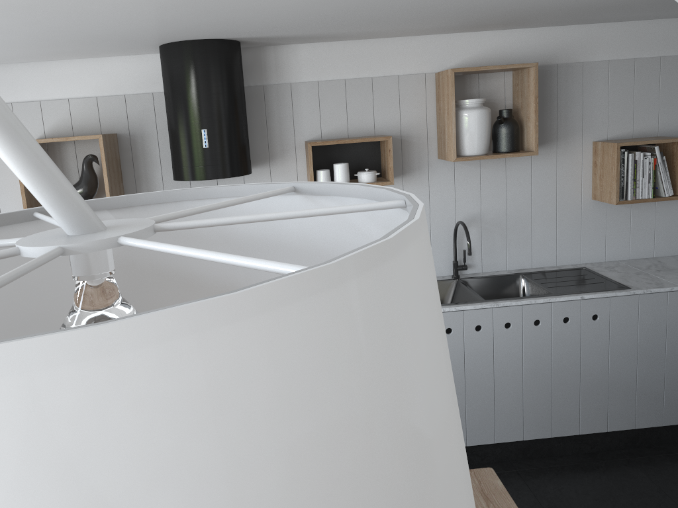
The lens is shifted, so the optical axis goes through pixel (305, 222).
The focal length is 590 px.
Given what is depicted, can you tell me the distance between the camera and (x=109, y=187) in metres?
3.02

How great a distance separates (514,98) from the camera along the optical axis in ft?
10.9

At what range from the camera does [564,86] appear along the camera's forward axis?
3.36 m

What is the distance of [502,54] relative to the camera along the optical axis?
10.9 feet

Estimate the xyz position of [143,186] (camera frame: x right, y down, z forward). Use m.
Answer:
(-0.92, -0.20, 3.31)

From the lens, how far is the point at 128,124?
3251 millimetres

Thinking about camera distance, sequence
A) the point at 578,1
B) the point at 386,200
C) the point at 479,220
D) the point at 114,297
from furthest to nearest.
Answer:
the point at 479,220 > the point at 578,1 > the point at 386,200 > the point at 114,297

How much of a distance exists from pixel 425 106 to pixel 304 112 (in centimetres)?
69

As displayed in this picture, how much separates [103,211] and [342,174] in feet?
8.64

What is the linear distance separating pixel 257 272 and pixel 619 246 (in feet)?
11.7

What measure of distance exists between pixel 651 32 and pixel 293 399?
3.90 meters

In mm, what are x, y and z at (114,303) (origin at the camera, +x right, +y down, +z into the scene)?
(-114, 49, 350)

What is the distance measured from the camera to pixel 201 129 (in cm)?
287

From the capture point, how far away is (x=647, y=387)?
309 centimetres

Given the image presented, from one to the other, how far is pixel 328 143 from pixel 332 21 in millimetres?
698

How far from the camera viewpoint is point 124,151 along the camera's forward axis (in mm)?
3274

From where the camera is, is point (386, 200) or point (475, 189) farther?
point (475, 189)

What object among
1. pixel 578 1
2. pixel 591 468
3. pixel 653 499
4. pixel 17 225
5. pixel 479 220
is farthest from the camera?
pixel 479 220

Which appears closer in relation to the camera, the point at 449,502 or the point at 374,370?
the point at 374,370

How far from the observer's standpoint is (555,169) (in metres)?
3.44

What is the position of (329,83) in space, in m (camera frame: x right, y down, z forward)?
(0.13, -0.78, 3.28)

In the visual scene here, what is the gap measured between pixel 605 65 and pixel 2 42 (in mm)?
3131

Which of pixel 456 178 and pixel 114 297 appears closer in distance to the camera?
pixel 114 297
